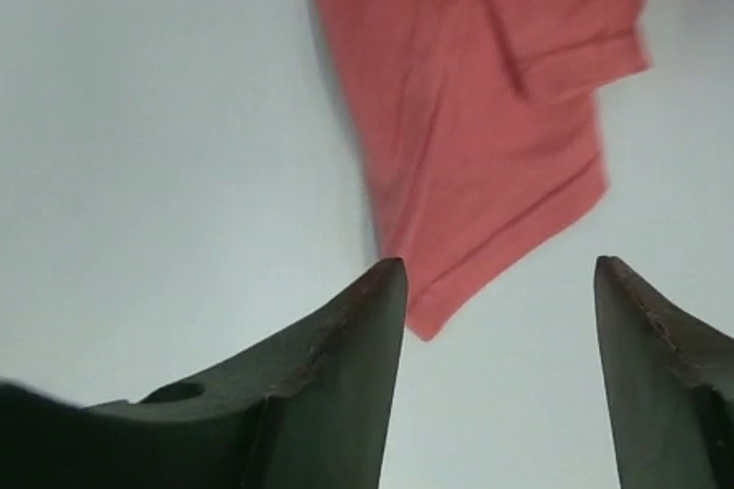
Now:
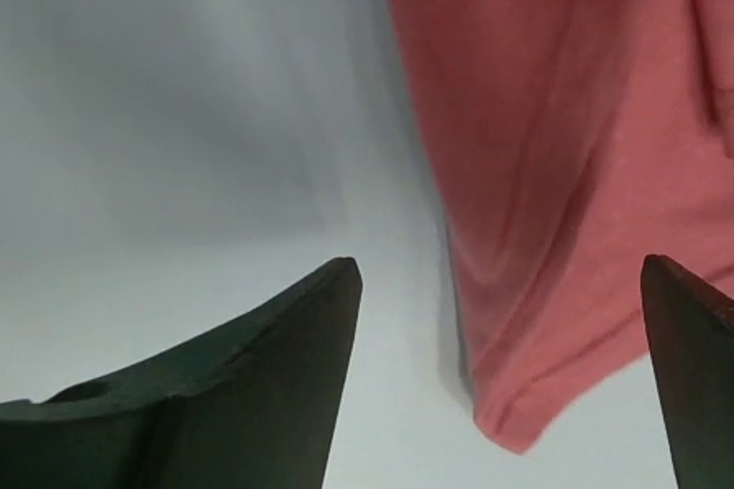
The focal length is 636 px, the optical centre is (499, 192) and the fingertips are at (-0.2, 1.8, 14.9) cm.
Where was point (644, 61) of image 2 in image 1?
[468, 46]
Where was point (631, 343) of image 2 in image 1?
[501, 256]
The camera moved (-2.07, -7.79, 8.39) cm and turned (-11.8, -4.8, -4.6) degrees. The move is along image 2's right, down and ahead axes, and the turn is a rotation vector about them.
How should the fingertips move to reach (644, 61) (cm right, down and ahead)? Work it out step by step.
Same point in image 1: (468, 46)
Lens distortion: small
With the camera's turn undone = (468, 46) rotated by (11.8, 4.8, 4.6) degrees = (539, -101)
Parallax in y = -101 − 61 = -162 px
Pixels from centre = -101 − 192 = -293 px
Depth = (focal length × move down − pixels from centre × move ahead) ÷ parallax = (636 × (-7.79) − (-293) × 8.39) ÷ (-162) = (-4954.44 − (-2458.27)) ÷ (-162) = -2496.17 ÷ (-162) = 15.4 cm
Right of the camera = (x − centre x) × depth ÷ focal length = (644 − 499) × 15.4 ÷ 636 = 3.5 cm
Down from the camera = (y − centre y) × depth ÷ focal length = (61 − 192) × 15.4 ÷ 636 = -3.2 cm
From the fingertips = (right, down, depth) − fingertips = (3.5, -3.2, 15.4) − (-0.2, 1.8, 14.9) = (3.7, -5.0, 0.5) cm
Between the fingers? no
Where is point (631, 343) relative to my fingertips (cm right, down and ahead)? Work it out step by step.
Same point in image 1: (501, 256)
Lens distortion: small
With the camera's turn undone = (501, 256) rotated by (11.8, 4.8, 4.6) degrees = (555, 127)
Parallax in y = 127 − 343 = -216 px
Pixels from centre = 127 − 192 = -65 px
Depth = (focal length × move down − pixels from centre × move ahead) ÷ parallax = (636 × (-7.79) − (-65) × 8.39) ÷ (-216) = (-4954.44 − (-545.35)) ÷ (-216) = -4409.09 ÷ (-216) = 20.4 cm
Right of the camera = (x − centre x) × depth ÷ focal length = (631 − 499) × 20.4 ÷ 636 = 4.2 cm
Down from the camera = (y − centre y) × depth ÷ focal length = (343 − 192) × 20.4 ÷ 636 = 4.8 cm
From the fingertips = (right, down, depth) − fingertips = (4.2, 4.8, 20.4) − (-0.2, 1.8, 14.9) = (4.4, 3.0, 5.5) cm
Between the fingers? no
